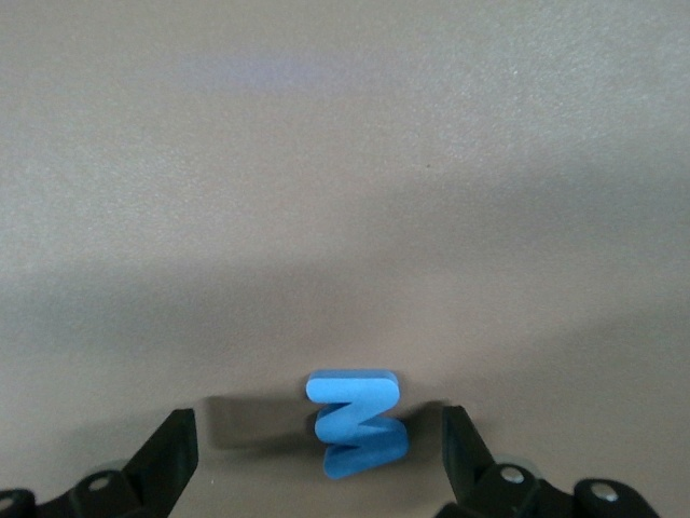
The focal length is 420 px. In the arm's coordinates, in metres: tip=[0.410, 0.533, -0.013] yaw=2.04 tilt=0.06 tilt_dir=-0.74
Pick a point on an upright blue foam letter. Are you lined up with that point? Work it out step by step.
Upright blue foam letter: at (356, 424)
Spot straight below the gripper: (319, 412)
Offset right in the image ≈ 0.014 m
Offset up in the image ≈ 0.005 m (measured parallel to the ground, though from here the point appears below the landing spot)
Image right, in the arm's axes = (cos(yaw), sin(yaw)) = (cos(2.04), sin(2.04)) = (-0.452, 0.892)
Image up, in the arm's axes = (-sin(yaw), cos(yaw)) = (-0.892, -0.452)
Move = offset right · image right + offset up · image up = 0.014 · (-0.452, 0.892) + 0.005 · (-0.892, -0.452) = (-0.011, 0.010) m
New position = tip + move = (0.410, 0.533) + (-0.011, 0.010) = (0.399, 0.543) m
Length of the move = √((-0.011)² + 0.010²) = 0.015 m
Lined up (within 0.02 m)? 0.015 < 0.02, so yes
